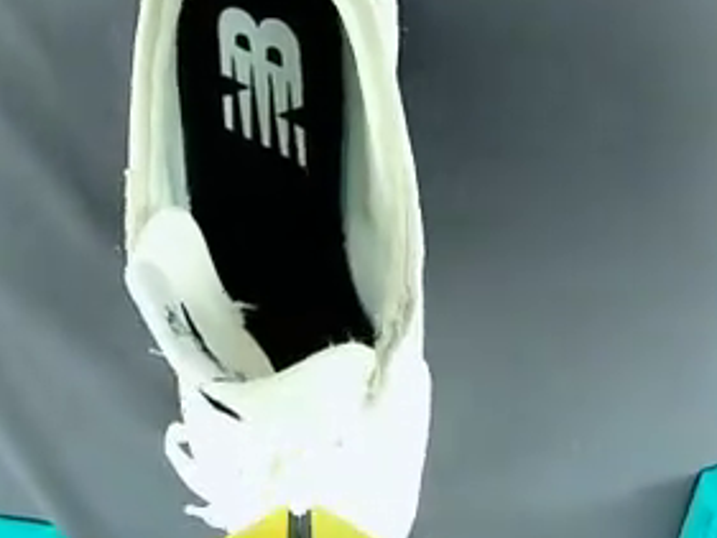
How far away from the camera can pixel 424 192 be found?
0.23 metres

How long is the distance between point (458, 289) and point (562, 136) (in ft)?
0.28

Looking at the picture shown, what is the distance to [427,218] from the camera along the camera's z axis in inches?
9.12

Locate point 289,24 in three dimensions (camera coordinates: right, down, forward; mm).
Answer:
(-22, -86, 175)

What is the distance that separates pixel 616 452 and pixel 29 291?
322 mm

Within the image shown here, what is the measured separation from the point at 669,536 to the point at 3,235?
433 millimetres

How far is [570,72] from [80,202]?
23.1 cm

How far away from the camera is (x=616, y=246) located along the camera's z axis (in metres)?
0.24

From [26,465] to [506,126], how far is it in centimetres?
31.3

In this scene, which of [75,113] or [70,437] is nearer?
[75,113]

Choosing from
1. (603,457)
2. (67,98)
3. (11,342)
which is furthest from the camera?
(603,457)

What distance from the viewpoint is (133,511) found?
263mm

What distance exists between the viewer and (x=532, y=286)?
0.24 metres

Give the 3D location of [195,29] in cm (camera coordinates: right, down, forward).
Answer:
(-5.4, -8.3, 16.5)

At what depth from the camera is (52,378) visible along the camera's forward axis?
244 millimetres

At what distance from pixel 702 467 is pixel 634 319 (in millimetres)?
125

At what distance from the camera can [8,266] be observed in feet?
0.76

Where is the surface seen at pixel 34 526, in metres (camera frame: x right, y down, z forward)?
(-0.198, 0.159, 0.261)

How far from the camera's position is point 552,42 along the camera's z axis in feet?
0.71

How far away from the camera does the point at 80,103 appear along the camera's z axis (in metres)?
0.21

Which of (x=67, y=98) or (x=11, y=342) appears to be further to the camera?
(x=11, y=342)

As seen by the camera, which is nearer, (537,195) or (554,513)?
(537,195)

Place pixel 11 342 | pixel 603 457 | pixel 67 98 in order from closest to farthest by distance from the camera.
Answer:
pixel 67 98 → pixel 11 342 → pixel 603 457
